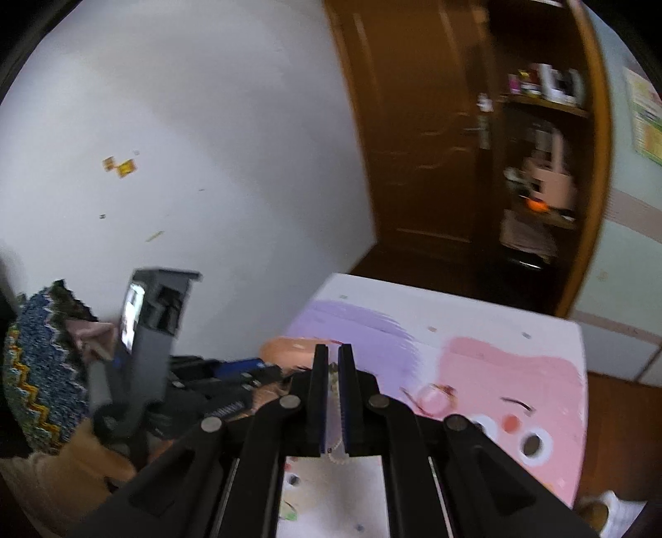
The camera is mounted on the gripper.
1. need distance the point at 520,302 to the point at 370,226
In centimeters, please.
115.4 cm
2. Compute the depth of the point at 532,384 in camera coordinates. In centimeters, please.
That's 32.2 cm.
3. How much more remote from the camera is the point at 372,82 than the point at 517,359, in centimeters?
About 77.4 cm further away.
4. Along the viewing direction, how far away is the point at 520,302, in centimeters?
108.3 cm from the camera.
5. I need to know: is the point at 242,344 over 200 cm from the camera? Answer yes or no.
no
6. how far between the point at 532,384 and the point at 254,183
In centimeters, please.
Just about 109.8 cm.
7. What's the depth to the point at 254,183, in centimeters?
The depth is 94.8 cm.
